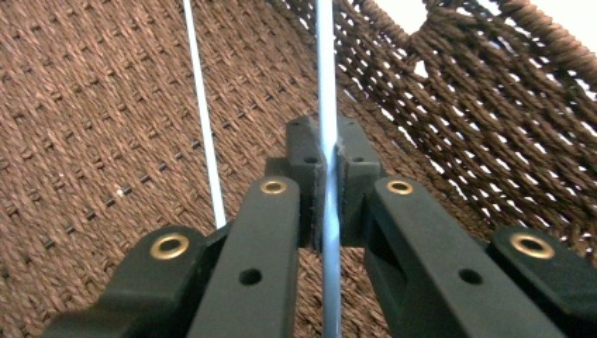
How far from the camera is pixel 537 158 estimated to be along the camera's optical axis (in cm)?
16.5

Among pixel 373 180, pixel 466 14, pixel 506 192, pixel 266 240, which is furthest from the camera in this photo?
pixel 506 192

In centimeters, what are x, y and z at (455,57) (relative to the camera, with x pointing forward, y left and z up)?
(17.0, -8.8, 6.3)

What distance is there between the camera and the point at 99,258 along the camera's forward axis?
15.9 centimetres

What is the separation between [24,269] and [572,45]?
27.6 cm

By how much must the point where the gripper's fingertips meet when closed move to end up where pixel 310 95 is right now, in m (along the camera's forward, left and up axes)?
(0.119, -0.004, 0.050)

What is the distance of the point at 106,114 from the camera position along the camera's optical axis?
185mm

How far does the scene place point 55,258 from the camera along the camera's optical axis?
15.4 centimetres

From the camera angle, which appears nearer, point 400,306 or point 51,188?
point 400,306

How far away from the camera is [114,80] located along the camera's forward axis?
0.641 ft

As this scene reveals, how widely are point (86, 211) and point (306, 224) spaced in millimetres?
138

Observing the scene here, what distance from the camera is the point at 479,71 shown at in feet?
0.54

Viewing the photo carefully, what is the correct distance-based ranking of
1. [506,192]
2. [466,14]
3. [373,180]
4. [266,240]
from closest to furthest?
[266,240] < [373,180] < [466,14] < [506,192]

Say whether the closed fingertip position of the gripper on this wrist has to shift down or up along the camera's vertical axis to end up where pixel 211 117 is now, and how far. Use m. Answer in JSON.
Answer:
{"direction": "up", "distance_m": 0.029}

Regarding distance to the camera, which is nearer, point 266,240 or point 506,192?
point 266,240

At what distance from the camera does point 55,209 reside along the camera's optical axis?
0.531 feet

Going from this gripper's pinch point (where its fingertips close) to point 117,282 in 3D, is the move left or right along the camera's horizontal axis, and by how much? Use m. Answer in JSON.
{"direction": "left", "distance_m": 0.037}

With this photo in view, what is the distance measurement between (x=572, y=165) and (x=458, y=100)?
65 mm

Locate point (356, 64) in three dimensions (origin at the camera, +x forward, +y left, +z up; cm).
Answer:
(21.9, -4.2, 7.6)

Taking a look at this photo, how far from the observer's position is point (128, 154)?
7.11 inches

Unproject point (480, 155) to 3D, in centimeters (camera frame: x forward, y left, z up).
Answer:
(18.7, -11.2, 0.8)

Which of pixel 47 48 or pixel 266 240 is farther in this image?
pixel 47 48

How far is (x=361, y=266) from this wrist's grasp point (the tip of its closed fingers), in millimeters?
112

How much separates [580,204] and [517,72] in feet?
0.26

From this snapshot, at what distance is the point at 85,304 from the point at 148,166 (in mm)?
77

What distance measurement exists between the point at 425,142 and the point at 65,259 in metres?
0.23

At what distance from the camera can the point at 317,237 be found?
0.09 m
